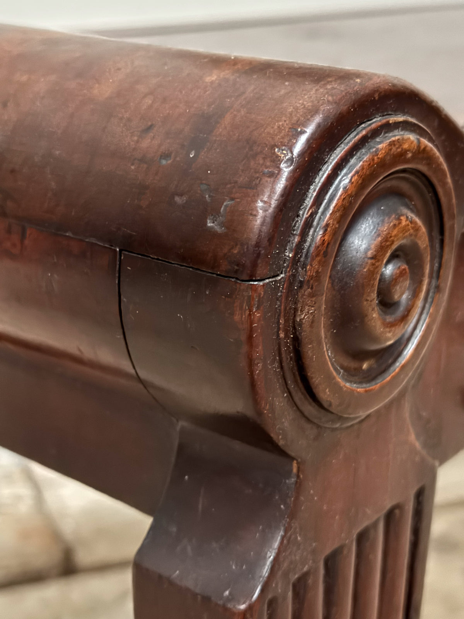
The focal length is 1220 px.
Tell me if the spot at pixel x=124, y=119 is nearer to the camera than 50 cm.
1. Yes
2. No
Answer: 1.
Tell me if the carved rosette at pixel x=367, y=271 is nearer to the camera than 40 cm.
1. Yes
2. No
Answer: 1.
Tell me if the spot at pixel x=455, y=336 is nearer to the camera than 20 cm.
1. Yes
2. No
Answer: 2.
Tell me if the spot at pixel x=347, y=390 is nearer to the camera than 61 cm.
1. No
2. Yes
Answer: 2.
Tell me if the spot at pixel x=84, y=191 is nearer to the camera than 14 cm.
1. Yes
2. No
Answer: 2.
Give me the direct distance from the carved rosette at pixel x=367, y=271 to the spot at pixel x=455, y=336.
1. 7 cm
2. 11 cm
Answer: 1.
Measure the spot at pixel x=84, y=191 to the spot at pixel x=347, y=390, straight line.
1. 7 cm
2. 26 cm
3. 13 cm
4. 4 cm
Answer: 1.
